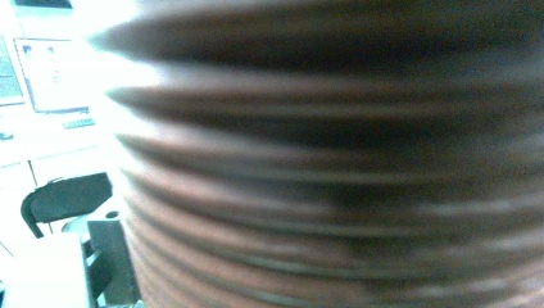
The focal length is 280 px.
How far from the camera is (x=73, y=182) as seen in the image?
810 mm

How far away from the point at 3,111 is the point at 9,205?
0.534 metres

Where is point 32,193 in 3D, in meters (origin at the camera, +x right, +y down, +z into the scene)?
(-0.675, 0.110, 0.778)

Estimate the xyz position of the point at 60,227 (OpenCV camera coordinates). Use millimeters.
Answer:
(-859, 299, 1122)

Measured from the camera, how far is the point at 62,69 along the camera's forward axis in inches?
57.17

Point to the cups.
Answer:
[332, 167]

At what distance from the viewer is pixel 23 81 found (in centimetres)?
134.9

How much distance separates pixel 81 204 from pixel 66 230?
342 millimetres

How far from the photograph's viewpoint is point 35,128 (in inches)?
51.73

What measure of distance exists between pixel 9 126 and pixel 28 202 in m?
0.802

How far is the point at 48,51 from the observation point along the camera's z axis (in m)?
1.402

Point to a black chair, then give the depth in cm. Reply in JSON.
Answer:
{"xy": [60, 198], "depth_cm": 82.2}

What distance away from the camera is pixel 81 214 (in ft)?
2.915

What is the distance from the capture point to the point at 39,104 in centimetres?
140.8

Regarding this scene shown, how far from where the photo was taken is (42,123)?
54.26 inches
